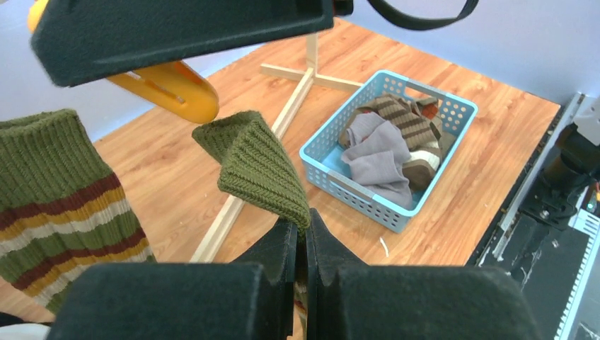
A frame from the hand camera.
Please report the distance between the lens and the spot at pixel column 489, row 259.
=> 472 millimetres
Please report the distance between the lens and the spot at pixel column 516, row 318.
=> 30 millimetres
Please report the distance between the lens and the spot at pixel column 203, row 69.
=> 779 millimetres
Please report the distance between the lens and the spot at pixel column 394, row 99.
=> 578 millimetres
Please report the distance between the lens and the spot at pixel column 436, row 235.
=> 499 millimetres
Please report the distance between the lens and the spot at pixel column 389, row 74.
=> 622 millimetres
